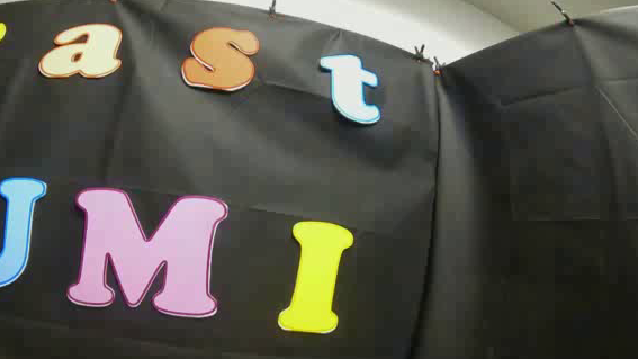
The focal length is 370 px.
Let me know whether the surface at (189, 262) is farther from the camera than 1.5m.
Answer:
No
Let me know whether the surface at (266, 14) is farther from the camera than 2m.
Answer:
No
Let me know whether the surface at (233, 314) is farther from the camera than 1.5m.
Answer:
No
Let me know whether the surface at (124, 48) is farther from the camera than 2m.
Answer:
No
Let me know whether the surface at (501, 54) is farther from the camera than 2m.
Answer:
No
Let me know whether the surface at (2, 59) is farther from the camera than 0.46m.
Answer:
Yes
